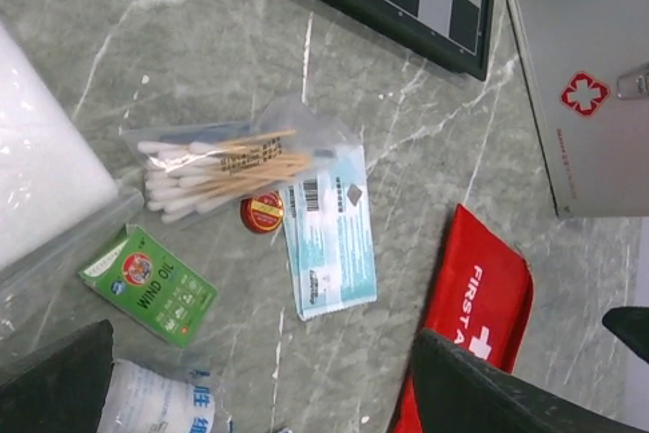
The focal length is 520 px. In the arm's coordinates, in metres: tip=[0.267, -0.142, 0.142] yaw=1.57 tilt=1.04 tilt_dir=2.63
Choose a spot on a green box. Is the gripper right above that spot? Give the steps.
Green box: pixel (136, 274)
Where the gripper would land: (97, 304)
Error right in the picture ≈ 0.011 m
Error up in the picture ≈ 0.014 m
Picture right, in the arm's axes = (cos(yaw), sin(yaw)) = (cos(1.57), sin(1.57)) = (0.001, 1.000)
Picture up, in the arm's axes = (-sin(yaw), cos(yaw)) = (-1.000, 0.001)
Move = error right × picture right + error up × picture up = 0.011 × (0.001, 1.000) + 0.014 × (-1.000, 0.001) = (-0.014, 0.011) m
New position = tip + move = (0.267, -0.142) + (-0.014, 0.011) = (0.253, -0.131) m
Distance to move = √((-0.014)² + 0.011²) = 0.018 m
Lined up (within 0.02 m)? 0.018 < 0.02, so yes
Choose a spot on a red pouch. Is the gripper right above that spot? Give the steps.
Red pouch: pixel (480, 305)
Where the gripper would land: (97, 304)
Error right in the picture ≈ 0.297 m
Error up in the picture ≈ -0.014 m
Picture right, in the arm's axes = (cos(yaw), sin(yaw)) = (cos(1.57), sin(1.57)) = (0.001, 1.000)
Picture up, in the arm's axes = (-sin(yaw), cos(yaw)) = (-1.000, 0.001)
Move = error right × picture right + error up × picture up = 0.297 × (0.001, 1.000) + (-0.014) × (-1.000, 0.001) = (0.014, 0.297) m
New position = tip + move = (0.267, -0.142) + (0.014, 0.297) = (0.281, 0.155) m
Distance to move = √(0.014² + 0.297²) = 0.297 m
Lined up (within 0.02 m)? 0.297 ≥ 0.02, so no
